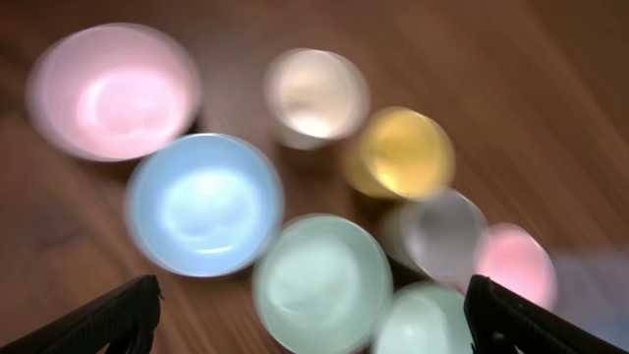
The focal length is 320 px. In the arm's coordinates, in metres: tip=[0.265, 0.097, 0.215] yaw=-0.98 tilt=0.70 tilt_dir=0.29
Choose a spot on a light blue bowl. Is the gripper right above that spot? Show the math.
Light blue bowl: at (206, 195)
Spot straight below the gripper: (259, 257)
Offset right in the image ≈ -0.053 m
Offset up in the image ≈ 0.060 m
Image right, in the arm's axes = (cos(yaw), sin(yaw)) = (cos(-0.98), sin(-0.98)) = (0.557, -0.830)
Image up, in the arm's axes = (-sin(yaw), cos(yaw)) = (0.830, 0.557)
Move = offset right × image right + offset up × image up = -0.053 × (0.557, -0.830) + 0.060 × (0.830, 0.557) = (0.020, 0.077) m
New position = tip + move = (0.265, 0.097) + (0.020, 0.077) = (0.285, 0.174) m
Distance to move = √(0.020² + 0.077²) = 0.080 m
Lined up (within 0.02 m)? 0.080 ≥ 0.02, so no
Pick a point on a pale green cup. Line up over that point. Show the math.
Pale green cup: at (321, 274)
Spot straight below the gripper: (259, 257)
Offset right in the image ≈ 0.064 m
Offset up in the image ≈ -0.016 m
Image right, in the arm's axes = (cos(yaw), sin(yaw)) = (cos(-0.98), sin(-0.98)) = (0.557, -0.830)
Image up, in the arm's axes = (-sin(yaw), cos(yaw)) = (0.830, 0.557)
Move = offset right × image right + offset up × image up = 0.064 × (0.557, -0.830) + (-0.016) × (0.830, 0.557) = (0.022, -0.062) m
New position = tip + move = (0.265, 0.097) + (0.022, -0.062) = (0.287, 0.035) m
Distance to move = √(0.022² + (-0.062)²) = 0.066 m
Lined up to begin with (within 0.02 m)? 0.066 ≥ 0.02, so no
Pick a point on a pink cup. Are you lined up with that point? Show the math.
Pink cup: at (114, 92)
Spot straight below the gripper: (259, 257)
Offset right in the image ≈ -0.148 m
Offset up in the image ≈ 0.158 m
Image right, in the arm's axes = (cos(yaw), sin(yaw)) = (cos(-0.98), sin(-0.98)) = (0.557, -0.830)
Image up, in the arm's axes = (-sin(yaw), cos(yaw)) = (0.830, 0.557)
Move = offset right × image right + offset up × image up = -0.148 × (0.557, -0.830) + 0.158 × (0.830, 0.557) = (0.049, 0.211) m
New position = tip + move = (0.265, 0.097) + (0.049, 0.211) = (0.314, 0.308) m
Distance to move = √(0.049² + 0.211²) = 0.217 m
Lined up (within 0.02 m)? 0.217 ≥ 0.02, so no
